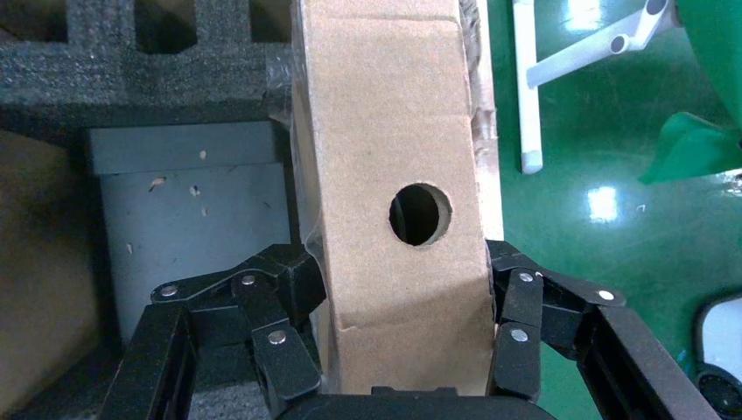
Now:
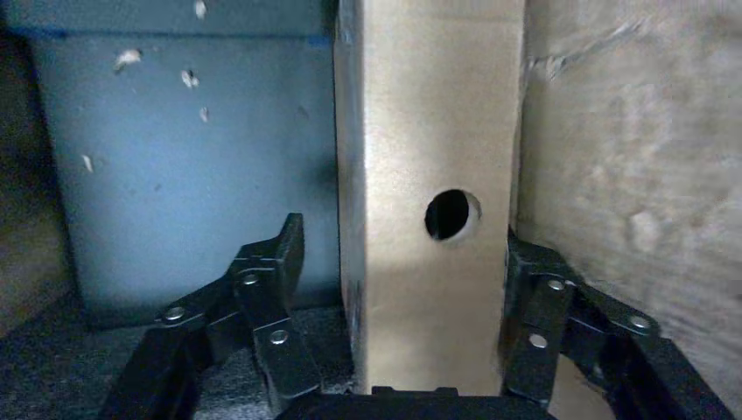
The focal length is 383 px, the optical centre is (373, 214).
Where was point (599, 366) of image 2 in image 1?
on the gripper
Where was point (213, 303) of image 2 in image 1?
on the gripper
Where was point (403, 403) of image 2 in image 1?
on the gripper
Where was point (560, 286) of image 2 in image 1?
on the gripper
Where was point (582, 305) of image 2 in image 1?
on the gripper
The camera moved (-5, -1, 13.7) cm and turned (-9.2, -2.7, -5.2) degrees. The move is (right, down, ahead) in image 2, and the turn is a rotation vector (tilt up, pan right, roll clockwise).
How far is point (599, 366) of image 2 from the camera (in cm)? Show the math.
In image 1: it moves with the camera, so can't triangulate
Estimated depth ≈ 10.4 cm
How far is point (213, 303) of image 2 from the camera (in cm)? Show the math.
In image 1: it moves with the camera, so can't triangulate
Estimated depth ≈ 10.4 cm
